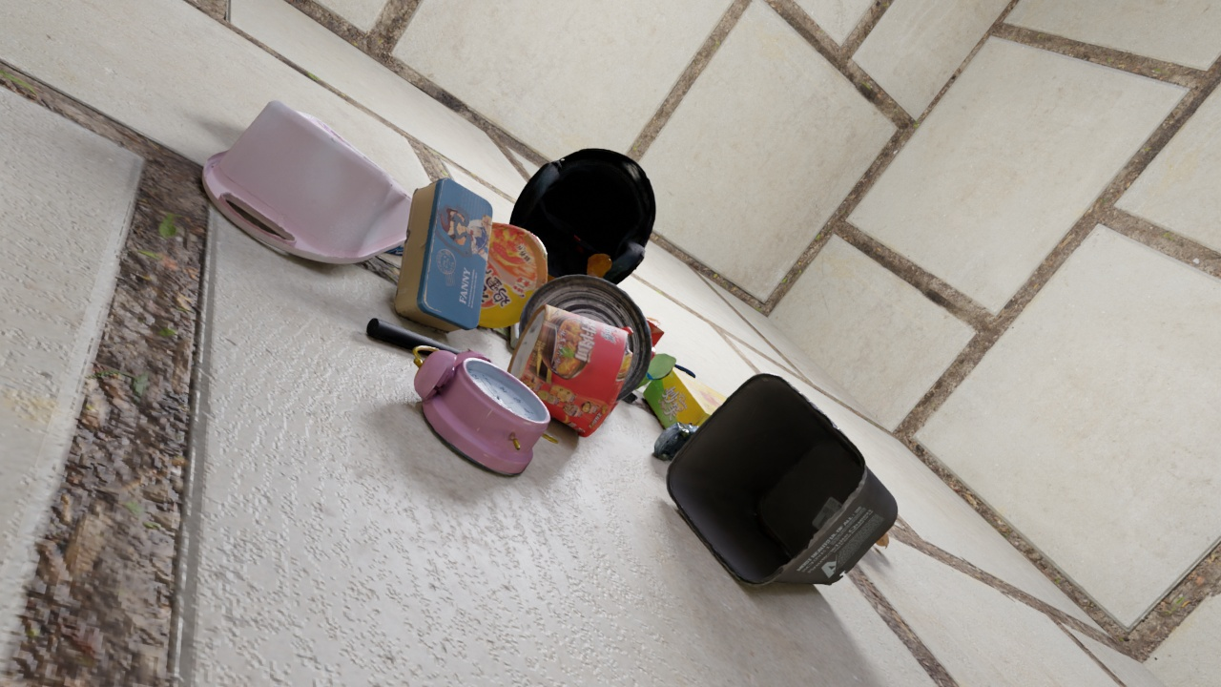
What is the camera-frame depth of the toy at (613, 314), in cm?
134.1
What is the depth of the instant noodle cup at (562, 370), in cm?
100.6
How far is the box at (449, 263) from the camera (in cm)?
101.3
